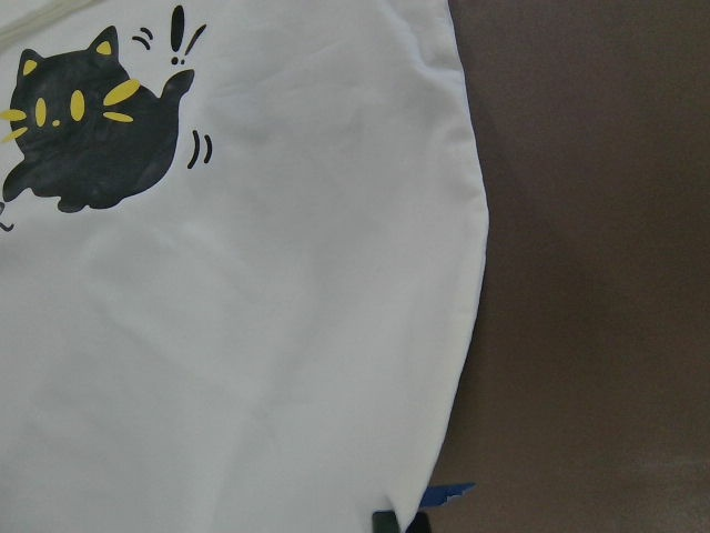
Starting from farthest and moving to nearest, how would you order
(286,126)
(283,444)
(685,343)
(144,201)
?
1. (144,201)
2. (286,126)
3. (283,444)
4. (685,343)

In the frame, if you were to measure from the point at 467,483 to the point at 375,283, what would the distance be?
0.111m

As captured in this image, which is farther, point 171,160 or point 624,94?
point 171,160

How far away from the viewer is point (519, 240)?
25.8 centimetres

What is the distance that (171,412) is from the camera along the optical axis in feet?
0.940

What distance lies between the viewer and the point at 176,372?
29.0 cm

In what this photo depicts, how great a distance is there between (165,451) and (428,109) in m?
0.235

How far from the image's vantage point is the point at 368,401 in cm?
25.4

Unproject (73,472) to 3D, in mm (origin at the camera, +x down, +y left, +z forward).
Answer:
(120, 164, 296)

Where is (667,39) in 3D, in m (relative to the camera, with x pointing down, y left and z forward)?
(-0.108, -0.149, 0.244)

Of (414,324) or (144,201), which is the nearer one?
(414,324)

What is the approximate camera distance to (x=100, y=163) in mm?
320

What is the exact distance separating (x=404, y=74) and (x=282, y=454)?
0.210 meters

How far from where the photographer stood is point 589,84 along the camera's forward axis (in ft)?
0.828

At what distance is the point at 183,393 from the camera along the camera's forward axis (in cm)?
28.7

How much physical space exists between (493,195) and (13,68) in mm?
325

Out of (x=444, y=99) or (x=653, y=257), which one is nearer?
(x=653, y=257)

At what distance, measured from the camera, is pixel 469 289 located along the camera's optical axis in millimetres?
249

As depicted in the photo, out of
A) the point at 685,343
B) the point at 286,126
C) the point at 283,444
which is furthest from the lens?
the point at 286,126

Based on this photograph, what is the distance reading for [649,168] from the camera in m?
0.244

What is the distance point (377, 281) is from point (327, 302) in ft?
0.098

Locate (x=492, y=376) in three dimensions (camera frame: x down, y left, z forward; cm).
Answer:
(5.7, -6.8, 25.9)

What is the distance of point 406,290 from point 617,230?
0.105m
